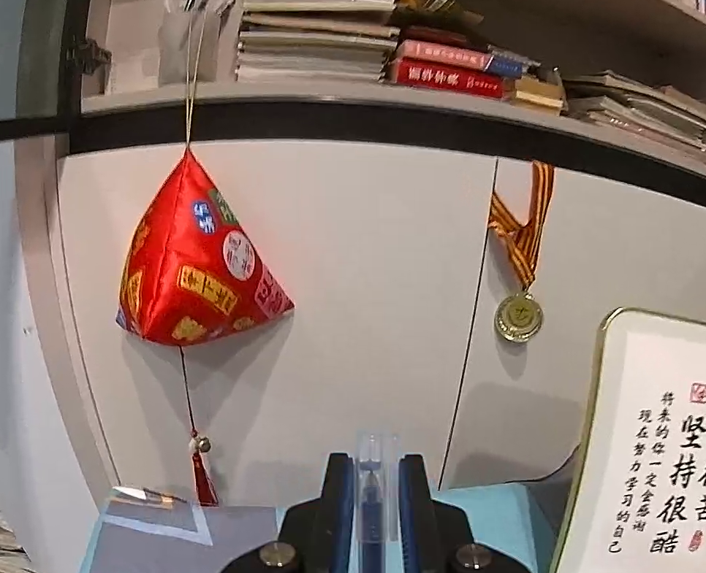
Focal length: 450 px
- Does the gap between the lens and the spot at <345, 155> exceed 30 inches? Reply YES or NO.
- NO
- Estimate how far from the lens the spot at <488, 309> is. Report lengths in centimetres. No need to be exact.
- 55 centimetres
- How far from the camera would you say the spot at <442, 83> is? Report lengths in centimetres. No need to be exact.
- 48 centimetres
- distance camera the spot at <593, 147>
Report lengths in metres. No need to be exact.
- 0.52 metres
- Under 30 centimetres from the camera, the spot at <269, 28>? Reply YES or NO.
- NO
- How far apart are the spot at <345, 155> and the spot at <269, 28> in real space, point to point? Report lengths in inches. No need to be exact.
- 8 inches
